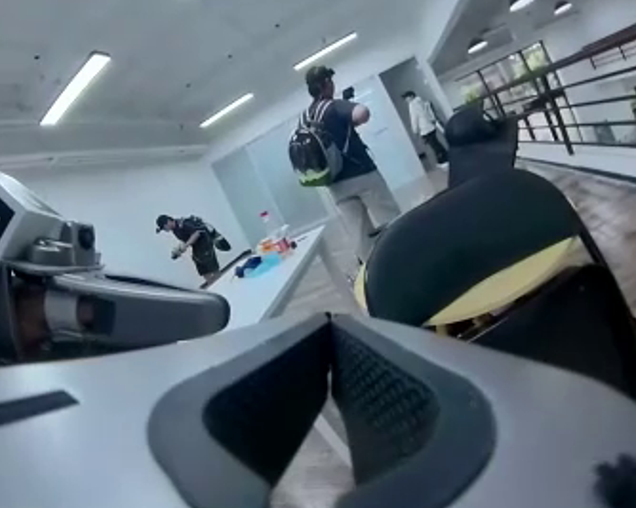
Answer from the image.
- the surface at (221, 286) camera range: 54.1 inches.
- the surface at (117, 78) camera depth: 127.9 inches.
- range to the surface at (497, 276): 19.6 inches.
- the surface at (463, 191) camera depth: 19.8 inches.
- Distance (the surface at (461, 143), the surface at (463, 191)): 35.8 inches.
